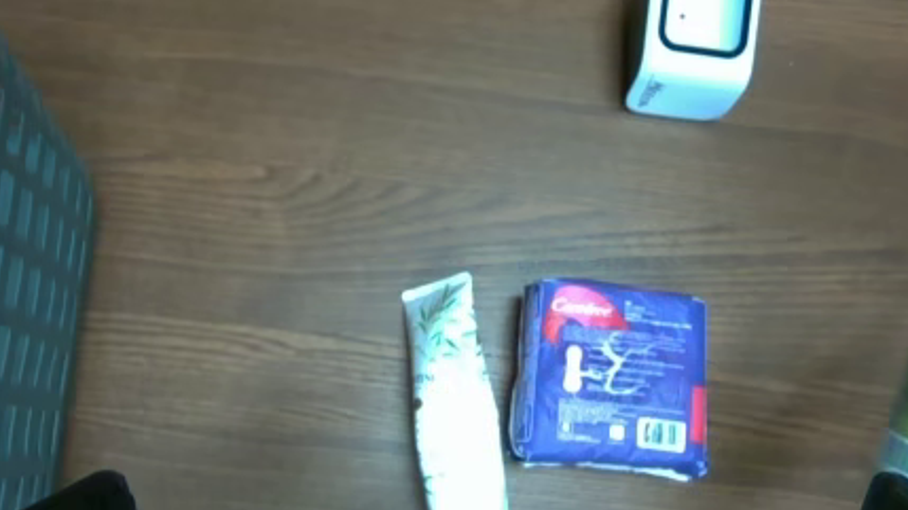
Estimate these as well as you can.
**Question:** If I drag the tube straight away from the tissue pack, which way does it move in the image, left or right?
**Answer:** left

**Question:** Held up as a printed transparency and seen from its reverse side, which side of the tube would the tissue pack be on, right or left?
**Answer:** left

